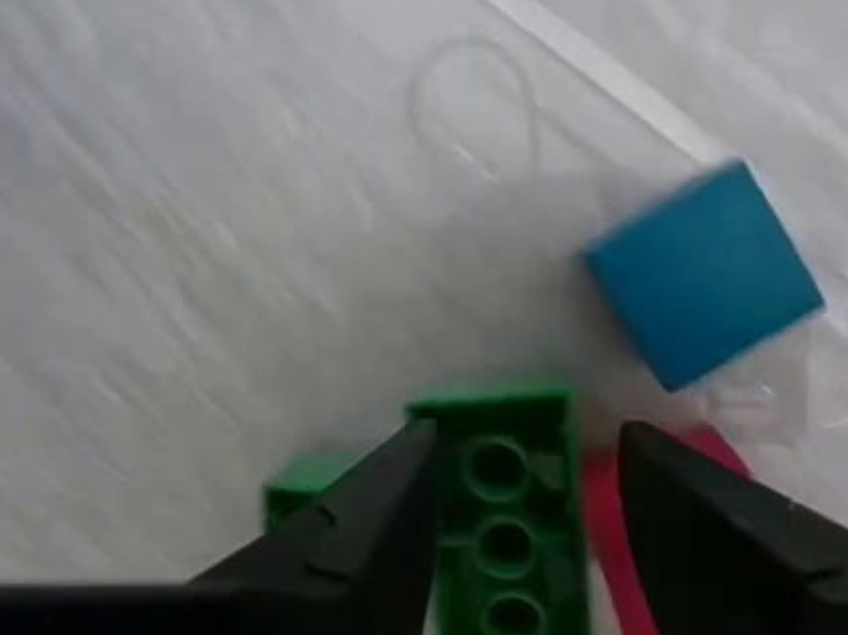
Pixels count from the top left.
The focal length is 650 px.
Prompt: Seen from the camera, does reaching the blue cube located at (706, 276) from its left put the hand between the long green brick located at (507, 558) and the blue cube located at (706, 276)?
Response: yes

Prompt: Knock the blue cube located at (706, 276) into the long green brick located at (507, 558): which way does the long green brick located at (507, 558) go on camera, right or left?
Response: left

